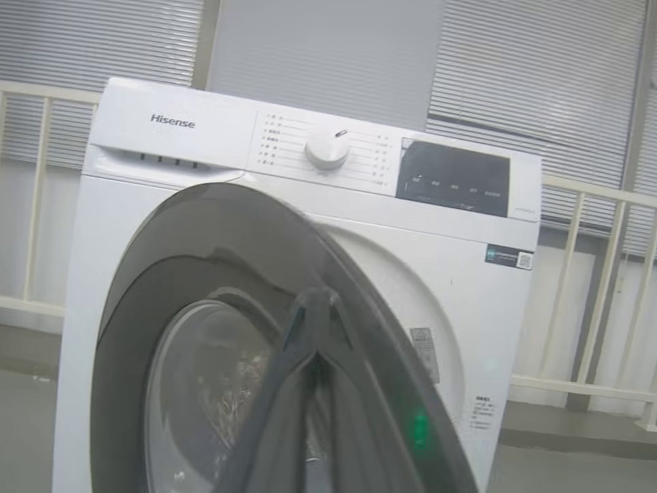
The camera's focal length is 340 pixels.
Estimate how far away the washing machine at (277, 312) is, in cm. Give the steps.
Actual span: about 58.5 cm
Opposite edges: (67, 282), (516, 346)
Apparent span = sqrt((516 - 67)^2 + (346 - 282)^2) = 454 px
Distance = focal length * actual span / apparent span = 340 * 58.5 / 454 = 43.8 cm
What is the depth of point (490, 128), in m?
1.115
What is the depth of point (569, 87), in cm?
111.9
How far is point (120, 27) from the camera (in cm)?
103.4
